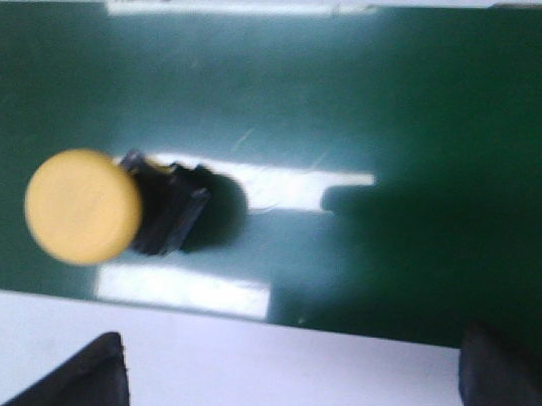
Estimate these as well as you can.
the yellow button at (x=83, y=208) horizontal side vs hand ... Left
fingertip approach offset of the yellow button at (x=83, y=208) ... 0.07 metres
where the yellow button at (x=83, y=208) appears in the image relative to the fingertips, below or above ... Above
